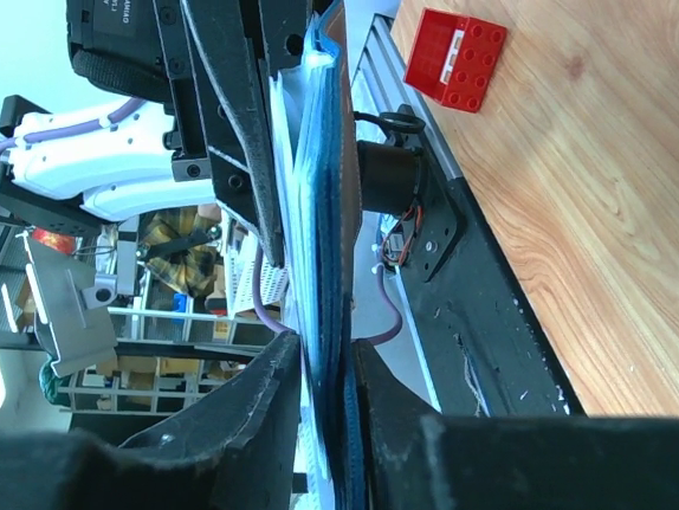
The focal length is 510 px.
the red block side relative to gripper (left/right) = right
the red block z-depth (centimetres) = 38
